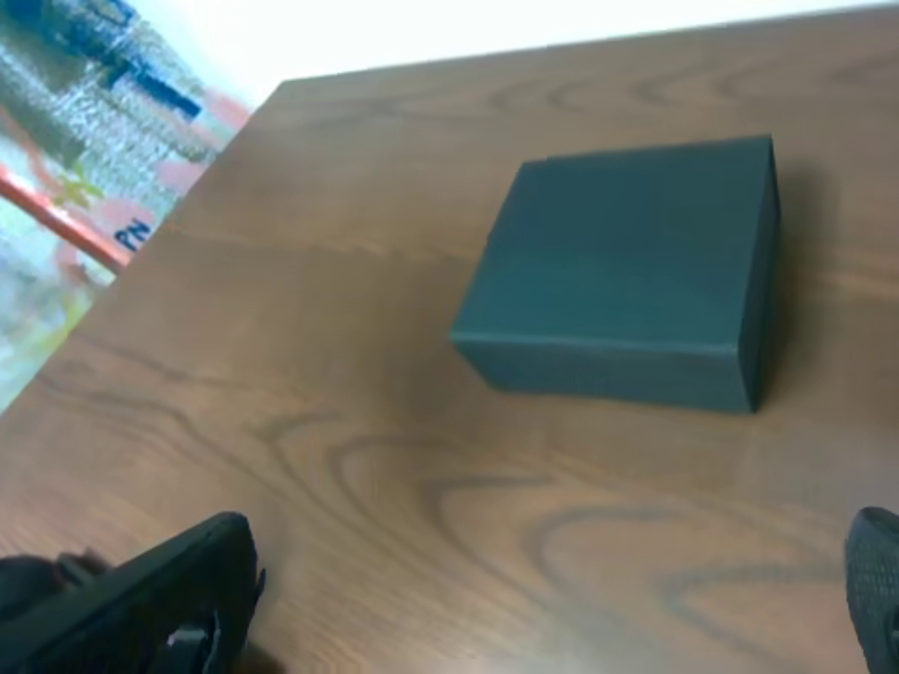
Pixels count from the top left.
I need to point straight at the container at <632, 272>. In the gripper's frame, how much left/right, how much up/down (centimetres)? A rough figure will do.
You'd move 6 cm right and 6 cm down.
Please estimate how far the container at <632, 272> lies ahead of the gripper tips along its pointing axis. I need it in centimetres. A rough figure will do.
That'd be 31 cm.
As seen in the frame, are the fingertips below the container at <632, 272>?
Yes.
